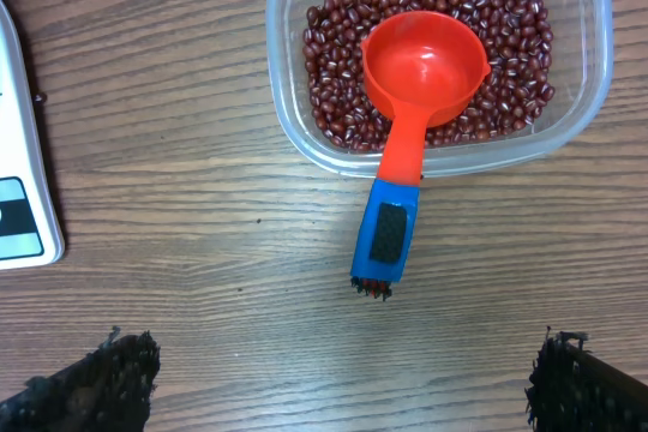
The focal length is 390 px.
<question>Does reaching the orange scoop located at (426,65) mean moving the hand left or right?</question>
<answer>Right</answer>
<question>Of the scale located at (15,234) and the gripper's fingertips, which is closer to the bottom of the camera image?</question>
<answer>The gripper's fingertips</answer>
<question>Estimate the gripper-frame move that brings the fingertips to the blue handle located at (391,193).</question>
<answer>0.019 meters right, 0.006 meters up, 0.093 meters forward</answer>
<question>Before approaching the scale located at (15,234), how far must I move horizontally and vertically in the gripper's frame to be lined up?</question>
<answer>0.230 meters left, 0.051 meters down</answer>
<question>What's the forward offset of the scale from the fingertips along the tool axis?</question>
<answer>Around 0.161 meters</answer>
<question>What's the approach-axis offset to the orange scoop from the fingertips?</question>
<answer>Around 0.170 meters</answer>
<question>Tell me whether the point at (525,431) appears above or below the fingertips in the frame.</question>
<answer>Below</answer>
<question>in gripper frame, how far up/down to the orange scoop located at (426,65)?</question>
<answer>0.056 meters up</answer>
